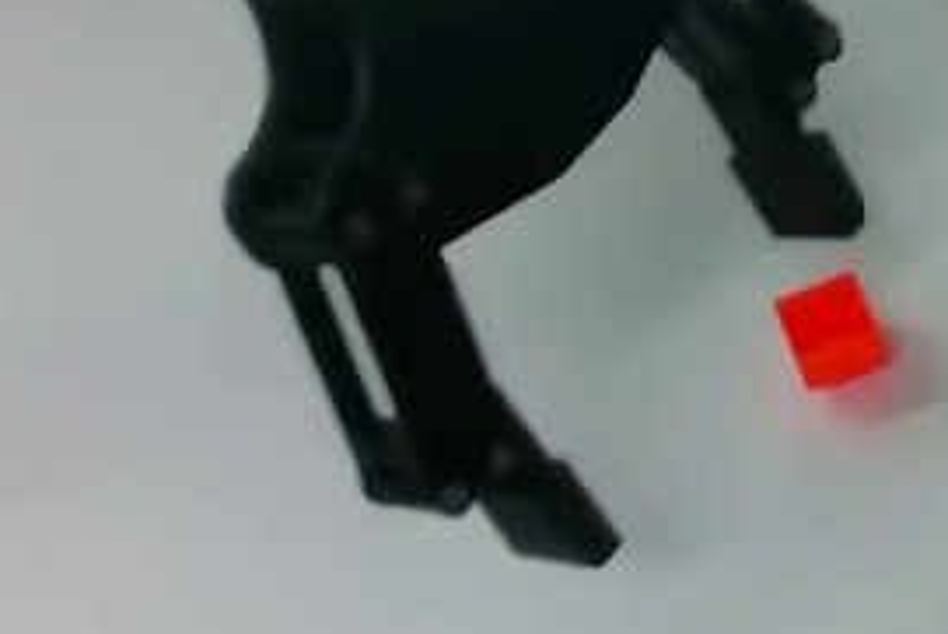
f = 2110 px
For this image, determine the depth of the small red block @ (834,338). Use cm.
36.9cm.
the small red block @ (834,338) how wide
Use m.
0.016m.
